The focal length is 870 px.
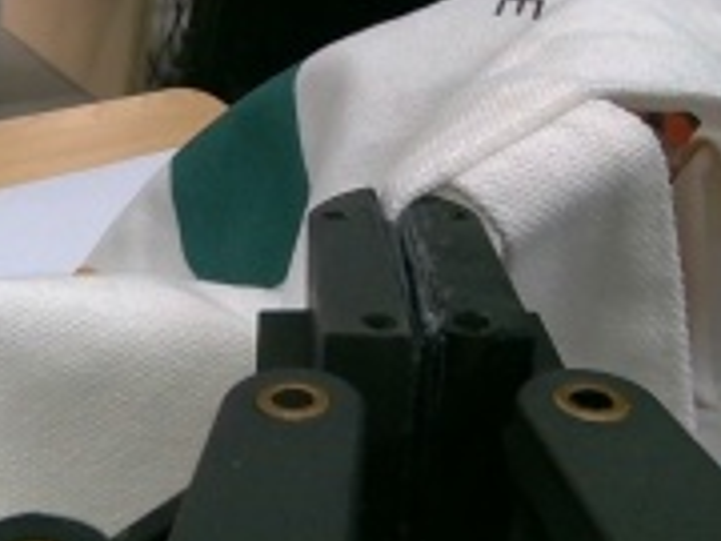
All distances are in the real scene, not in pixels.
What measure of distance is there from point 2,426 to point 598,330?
96 millimetres

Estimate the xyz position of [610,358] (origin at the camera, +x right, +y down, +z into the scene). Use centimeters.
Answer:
(4.2, 1.5, 15.2)

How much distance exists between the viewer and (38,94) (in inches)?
78.40

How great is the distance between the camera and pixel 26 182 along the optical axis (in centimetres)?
48.7

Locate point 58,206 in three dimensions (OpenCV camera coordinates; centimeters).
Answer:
(-15.8, -3.3, 44.3)

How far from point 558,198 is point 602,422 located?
61 mm

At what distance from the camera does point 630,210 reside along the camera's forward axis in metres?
0.14

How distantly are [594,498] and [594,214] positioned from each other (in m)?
0.08

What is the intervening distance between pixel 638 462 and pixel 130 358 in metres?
0.09

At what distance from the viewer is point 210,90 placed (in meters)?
1.60

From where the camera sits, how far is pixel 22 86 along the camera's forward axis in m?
1.99

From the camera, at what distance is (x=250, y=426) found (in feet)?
0.24

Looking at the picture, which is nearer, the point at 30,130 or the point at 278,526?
the point at 278,526

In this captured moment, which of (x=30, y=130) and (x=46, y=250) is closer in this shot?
(x=46, y=250)

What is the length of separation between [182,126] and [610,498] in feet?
1.81

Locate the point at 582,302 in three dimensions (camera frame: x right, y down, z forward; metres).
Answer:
(0.036, 0.005, 0.144)

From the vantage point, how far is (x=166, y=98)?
0.62m

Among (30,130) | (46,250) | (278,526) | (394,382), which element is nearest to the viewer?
(278,526)

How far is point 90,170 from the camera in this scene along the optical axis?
1.683 ft

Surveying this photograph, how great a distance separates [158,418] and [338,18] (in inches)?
55.38

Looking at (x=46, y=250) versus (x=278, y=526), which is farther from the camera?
(x=46, y=250)

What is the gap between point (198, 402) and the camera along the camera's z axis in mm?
137

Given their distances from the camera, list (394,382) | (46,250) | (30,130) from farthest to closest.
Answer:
1. (30,130)
2. (46,250)
3. (394,382)
